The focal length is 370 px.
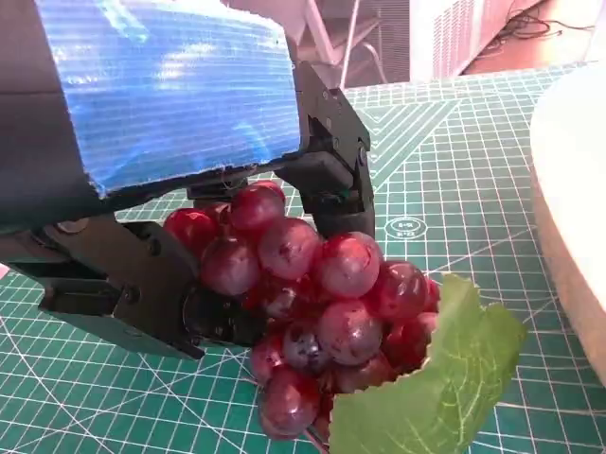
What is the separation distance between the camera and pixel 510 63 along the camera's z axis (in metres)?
2.13

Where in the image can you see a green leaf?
(431, 378)

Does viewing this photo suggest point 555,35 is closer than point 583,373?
No

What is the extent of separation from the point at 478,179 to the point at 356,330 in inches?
5.97

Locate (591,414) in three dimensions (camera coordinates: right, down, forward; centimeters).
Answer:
(9.3, 6.0, 11.8)

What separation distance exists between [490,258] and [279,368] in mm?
114

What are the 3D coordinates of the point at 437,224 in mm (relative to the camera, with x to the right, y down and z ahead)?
(71, -2, 193)

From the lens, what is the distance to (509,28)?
99.96 inches

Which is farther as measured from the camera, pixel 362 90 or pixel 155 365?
pixel 362 90

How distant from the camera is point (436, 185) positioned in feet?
0.71

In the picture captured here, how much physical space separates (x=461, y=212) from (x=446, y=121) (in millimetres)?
98

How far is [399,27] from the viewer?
1.54 metres

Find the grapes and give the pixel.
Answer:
(318, 317)

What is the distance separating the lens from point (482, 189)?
206 millimetres

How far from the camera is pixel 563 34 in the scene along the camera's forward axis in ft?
7.53

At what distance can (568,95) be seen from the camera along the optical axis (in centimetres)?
15.7

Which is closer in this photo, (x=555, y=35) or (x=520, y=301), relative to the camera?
(x=520, y=301)

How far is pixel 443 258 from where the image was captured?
0.18 meters

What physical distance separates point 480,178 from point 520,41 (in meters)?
2.75
